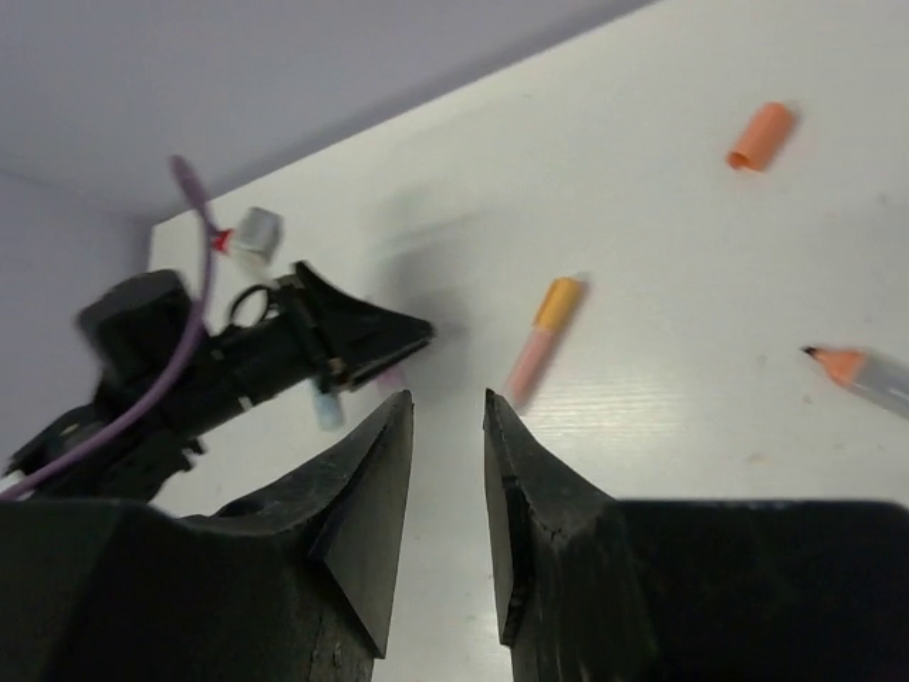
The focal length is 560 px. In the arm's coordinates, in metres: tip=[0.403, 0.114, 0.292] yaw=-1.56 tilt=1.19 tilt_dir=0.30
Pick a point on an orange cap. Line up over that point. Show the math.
Orange cap: pixel (771, 124)
Spot straight below the gripper: (700, 441)
Offset right in the picture ≈ 0.068 m
Offset up in the picture ≈ 0.204 m
Picture right, in the arm's axes = (cos(yaw), sin(yaw)) = (cos(-1.56), sin(-1.56)) = (0.011, -1.000)
Picture up, in the arm's axes = (-sin(yaw), cos(yaw)) = (1.000, 0.011)
Move = offset right * picture right + offset up * picture up = 0.068 * (0.011, -1.000) + 0.204 * (1.000, 0.011) = (0.205, -0.066) m
Goal = tip + move = (0.403, 0.114) + (0.205, -0.066) = (0.608, 0.048) m
Distance to move = sqrt(0.205^2 + (-0.066)^2) = 0.215 m
Lined up before the move (within 0.02 m)? 0.215 >= 0.02, so no
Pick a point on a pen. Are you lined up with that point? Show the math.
Pen: pixel (867, 372)
Spot straight below the gripper: (700, 441)
Offset right in the picture ≈ 0.098 m
Offset up in the picture ≈ 0.038 m
Picture right, in the arm's axes = (cos(yaw), sin(yaw)) = (cos(-1.56), sin(-1.56)) = (0.011, -1.000)
Picture up, in the arm's axes = (-sin(yaw), cos(yaw)) = (1.000, 0.011)
Move = offset right * picture right + offset up * picture up = 0.098 * (0.011, -1.000) + 0.038 * (1.000, 0.011) = (0.039, -0.098) m
Goal = tip + move = (0.403, 0.114) + (0.039, -0.098) = (0.442, 0.016) m
Distance to move = sqrt(0.039^2 + (-0.098)^2) = 0.105 m
Lined up (within 0.02 m)? 0.105 >= 0.02, so no
